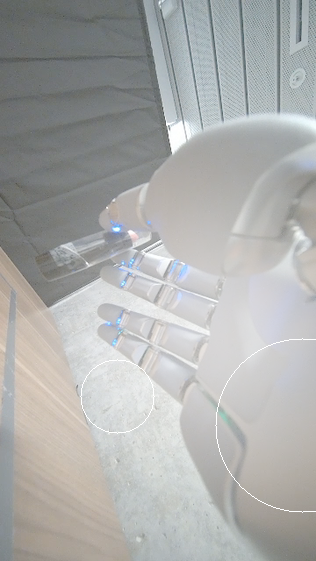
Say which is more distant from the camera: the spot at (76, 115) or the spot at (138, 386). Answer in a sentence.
The spot at (76, 115) is the more distant one.
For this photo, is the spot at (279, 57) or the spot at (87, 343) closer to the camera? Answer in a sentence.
The spot at (87, 343) is the nearer one.
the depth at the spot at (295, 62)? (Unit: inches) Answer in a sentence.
The spot at (295, 62) sits about 39.9 inches away.
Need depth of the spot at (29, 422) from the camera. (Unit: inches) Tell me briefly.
Roughly 8.4 inches from the viewpoint.
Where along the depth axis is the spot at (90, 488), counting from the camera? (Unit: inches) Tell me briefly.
Roughly 9.7 inches.
